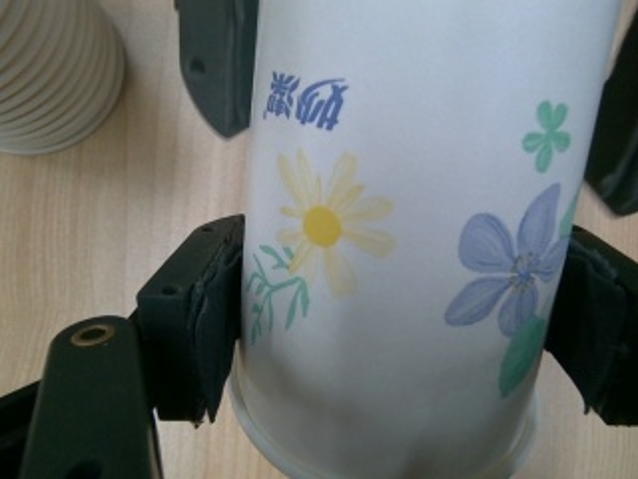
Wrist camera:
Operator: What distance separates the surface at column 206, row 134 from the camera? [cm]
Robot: It's roughly 17.8 centimeters from the lens.
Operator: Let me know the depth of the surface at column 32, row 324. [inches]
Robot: I'd estimate 6.7 inches.
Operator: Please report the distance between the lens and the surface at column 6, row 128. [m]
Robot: It's about 0.150 meters away.
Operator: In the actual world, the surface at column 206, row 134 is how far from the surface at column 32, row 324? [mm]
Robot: Best guess: 99 millimeters.
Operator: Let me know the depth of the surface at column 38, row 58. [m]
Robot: I'd say 0.133 meters.
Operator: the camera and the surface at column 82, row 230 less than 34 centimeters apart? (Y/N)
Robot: Y.
